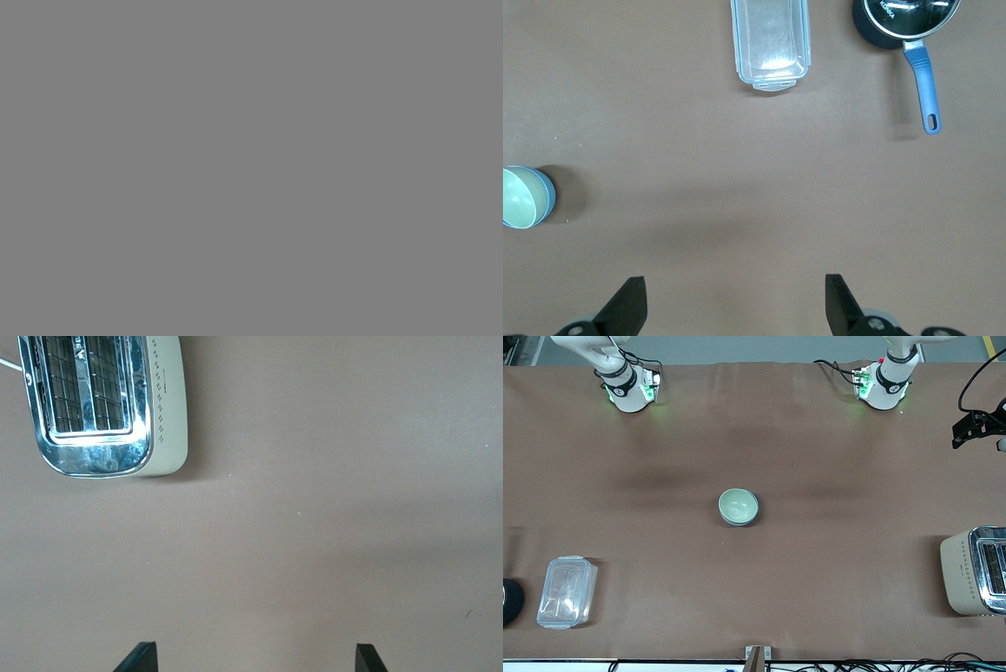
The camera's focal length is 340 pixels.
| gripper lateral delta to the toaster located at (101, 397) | Left 8.8 inches. |
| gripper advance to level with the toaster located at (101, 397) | 11.7 inches. |
